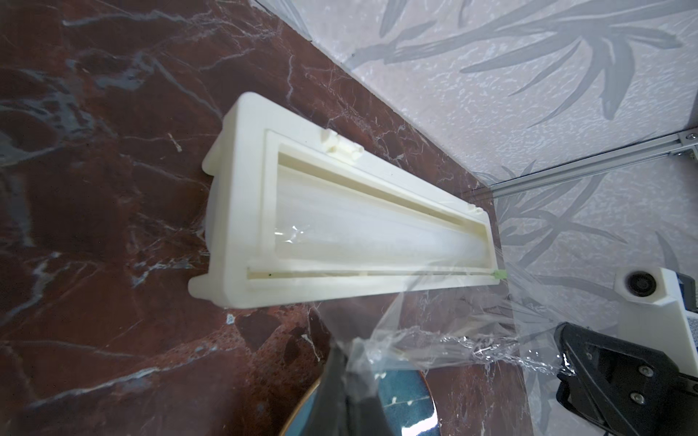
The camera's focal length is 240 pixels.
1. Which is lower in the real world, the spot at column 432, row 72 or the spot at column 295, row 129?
The spot at column 432, row 72 is lower.
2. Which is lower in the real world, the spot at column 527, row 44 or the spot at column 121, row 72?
The spot at column 121, row 72 is lower.
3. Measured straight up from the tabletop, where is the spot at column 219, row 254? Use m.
Its height is 0.07 m.
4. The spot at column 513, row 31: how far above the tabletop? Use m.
Its height is 0.15 m.
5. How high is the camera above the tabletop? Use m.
The camera is at 0.18 m.
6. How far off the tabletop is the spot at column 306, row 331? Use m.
It's 0.00 m up.
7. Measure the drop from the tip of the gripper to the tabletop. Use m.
The tips are 0.10 m up.
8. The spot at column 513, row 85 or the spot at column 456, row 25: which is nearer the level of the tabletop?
The spot at column 456, row 25 is lower.
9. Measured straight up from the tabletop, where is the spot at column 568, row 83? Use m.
It's 0.19 m up.
